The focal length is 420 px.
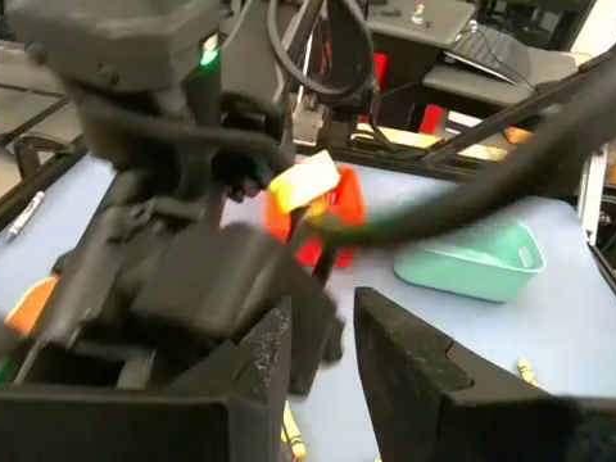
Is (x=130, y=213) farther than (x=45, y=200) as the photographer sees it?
No

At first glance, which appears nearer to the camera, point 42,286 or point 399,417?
point 399,417

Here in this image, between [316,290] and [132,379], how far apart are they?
2.31 inches

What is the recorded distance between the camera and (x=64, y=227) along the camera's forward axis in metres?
0.449

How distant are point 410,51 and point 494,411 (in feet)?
3.223

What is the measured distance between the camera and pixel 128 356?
0.119 meters

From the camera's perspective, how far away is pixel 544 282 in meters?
0.520

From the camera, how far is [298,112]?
0.764 metres

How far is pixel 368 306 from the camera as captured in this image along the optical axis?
0.093 metres

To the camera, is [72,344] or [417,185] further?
[417,185]

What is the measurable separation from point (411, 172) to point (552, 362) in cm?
34.9

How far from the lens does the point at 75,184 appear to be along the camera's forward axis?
0.516 m

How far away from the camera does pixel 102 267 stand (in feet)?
0.445

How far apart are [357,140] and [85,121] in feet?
1.984

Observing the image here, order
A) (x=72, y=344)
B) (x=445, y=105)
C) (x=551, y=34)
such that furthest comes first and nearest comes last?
(x=551, y=34), (x=445, y=105), (x=72, y=344)

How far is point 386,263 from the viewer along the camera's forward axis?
0.497 metres

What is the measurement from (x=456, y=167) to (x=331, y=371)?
45.9 centimetres

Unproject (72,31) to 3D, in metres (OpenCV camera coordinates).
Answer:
(-0.071, -0.060, 0.119)

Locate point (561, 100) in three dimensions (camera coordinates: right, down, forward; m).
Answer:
(0.351, -0.181, 0.606)

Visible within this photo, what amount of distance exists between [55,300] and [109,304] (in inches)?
0.76

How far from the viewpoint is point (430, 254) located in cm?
43.9

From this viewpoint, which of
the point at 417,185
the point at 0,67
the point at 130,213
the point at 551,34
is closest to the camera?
the point at 130,213

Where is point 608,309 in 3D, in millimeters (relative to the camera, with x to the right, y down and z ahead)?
(344, 91, 502)
